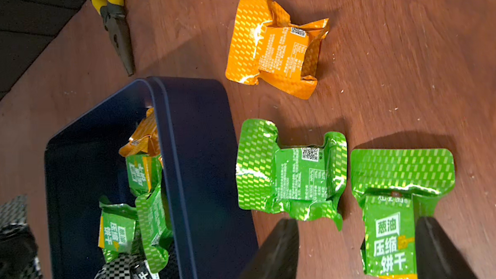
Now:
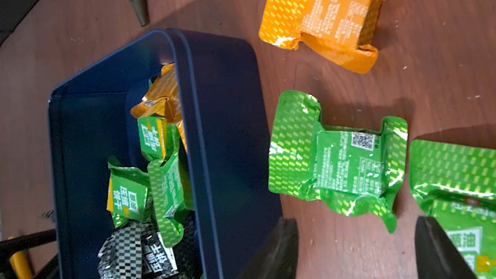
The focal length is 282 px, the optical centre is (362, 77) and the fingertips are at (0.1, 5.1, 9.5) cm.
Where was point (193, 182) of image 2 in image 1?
[171, 208]
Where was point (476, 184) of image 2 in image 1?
[396, 179]
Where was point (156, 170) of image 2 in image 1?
[143, 204]
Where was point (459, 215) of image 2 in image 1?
[384, 205]
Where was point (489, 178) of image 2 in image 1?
[404, 173]
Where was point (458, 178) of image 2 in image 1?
[383, 176]
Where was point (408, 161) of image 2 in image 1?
[349, 167]
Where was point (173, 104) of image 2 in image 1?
[155, 140]
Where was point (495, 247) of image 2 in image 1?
[409, 227]
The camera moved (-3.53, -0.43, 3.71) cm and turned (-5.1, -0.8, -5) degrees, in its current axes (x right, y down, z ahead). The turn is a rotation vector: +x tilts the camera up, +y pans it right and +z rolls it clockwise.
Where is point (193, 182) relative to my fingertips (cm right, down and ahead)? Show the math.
In image 1: (171, 208)
Lens distortion: small, but non-square pixels can throw off triangulation
Estimated depth ≈ 15.1 cm
Right of the camera ≈ -9.0 cm
Down from the camera ≈ 5.3 cm
From the fingertips = (right, down, depth) - fingertips = (-9.0, 5.3, 15.1) - (0.1, 5.1, 9.5) = (-9.1, 0.2, 5.6) cm
Would closing now pinch that exact spot? no
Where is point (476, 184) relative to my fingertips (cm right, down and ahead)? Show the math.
In image 1: (396, 179)
Lens distortion: small
Corrected for the turn = (396, 179) rotated by (5.1, 0.8, 5) degrees = (391, 154)
Disparity in x = 391 - 476 = -85 px
Pixels from centre = 391 - 362 = 29 px
Depth = (focal length · move right - pixels from centre · move ahead) / disparity = (282 · (-3.53) - 29 · 3.71) / (-85) = (-995.46 - 107.59) / (-85) = -1103.05 / (-85) = 13.0 cm
Right of the camera ≈ 5.3 cm
Down from the camera ≈ 4.6 cm
From the fingertips = (right, down, depth) - fingertips = (5.3, 4.6, 13.0) - (0.1, 5.1, 9.5) = (5.2, -0.5, 3.5) cm
Would closing now pinch that exact spot? no
